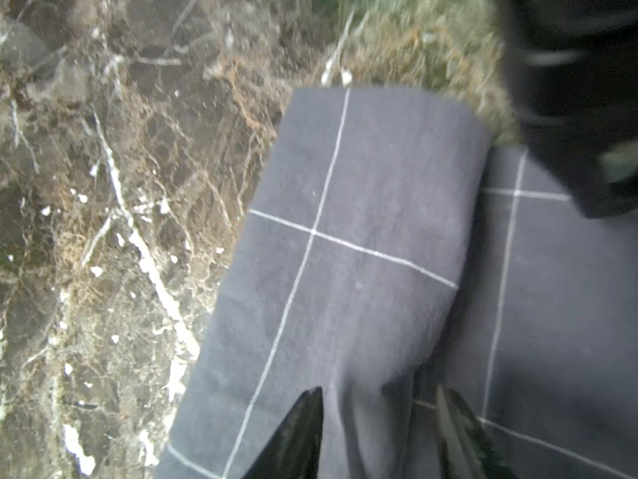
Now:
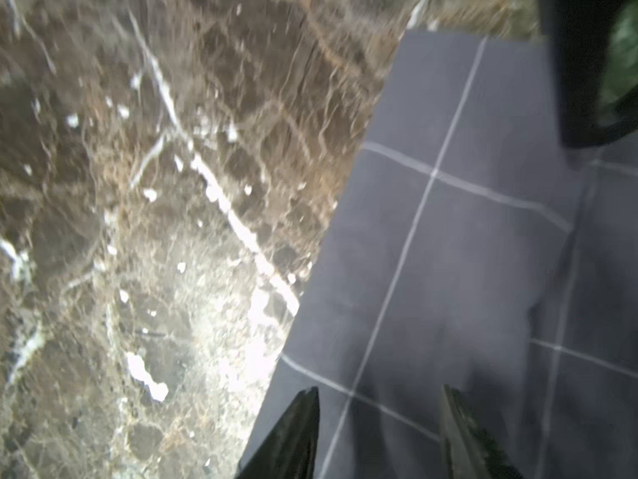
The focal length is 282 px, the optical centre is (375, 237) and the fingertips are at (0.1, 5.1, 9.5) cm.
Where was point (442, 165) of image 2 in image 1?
[319, 225]
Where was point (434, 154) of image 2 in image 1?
[312, 214]
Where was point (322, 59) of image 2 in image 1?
[243, 125]
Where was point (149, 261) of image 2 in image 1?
[90, 334]
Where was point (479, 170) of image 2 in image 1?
[353, 228]
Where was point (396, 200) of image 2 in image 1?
[277, 264]
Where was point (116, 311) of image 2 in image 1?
[61, 384]
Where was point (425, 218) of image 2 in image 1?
[304, 282]
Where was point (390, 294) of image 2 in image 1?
[268, 366]
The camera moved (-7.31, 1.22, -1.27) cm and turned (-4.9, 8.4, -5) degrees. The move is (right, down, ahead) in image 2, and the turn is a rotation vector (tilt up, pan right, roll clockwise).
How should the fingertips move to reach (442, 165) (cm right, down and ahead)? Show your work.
In image 1: (319, 225)
Lens distortion: small
Corrected for the turn = (319, 225) rotated by (4.9, -8.4, 5) degrees = (276, 193)
Parallax in x = 276 - 442 = -166 px
Pixels from centre = 276 - 375 = -99 px
Depth = (focal length * move right - pixels from centre * move ahead) / parallax = (282 * (-7.31) - (-99) * (-1.27)) / (-166) = (-2061.42 - 125.73) / (-166) = -2187.15 / (-166) = 13.2 cm
Right of the camera ~ 3.1 cm
Down from the camera ~ -3.2 cm
From the fingertips = (right, down, depth) - fingertips = (3.1, -3.2, 13.2) - (0.1, 5.1, 9.5) = (3.0, -8.3, 3.7) cm
Between the fingers? no
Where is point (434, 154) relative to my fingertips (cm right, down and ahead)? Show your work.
In image 1: (312, 214)
Lens distortion: small
Corrected for the turn = (312, 214) rotated by (4.9, -8.4, 5) degrees = (269, 180)
Parallax in x = 269 - 434 = -165 px
Pixels from centre = 269 - 375 = -106 px
Depth = (focal length * move right - pixels from centre * move ahead) / parallax = (282 * (-7.31) - (-106) * (-1.27)) / (-165) = (-2061.42 - 134.62) / (-165) = -2196.04 / (-165) = 13.3 cm
Right of the camera ~ 2.8 cm
Down from the camera ~ -3.6 cm
From the fingertips = (right, down, depth) - fingertips = (2.8, -3.6, 13.3) - (0.1, 5.1, 9.5) = (2.7, -8.7, 3.8) cm
Between the fingers? no
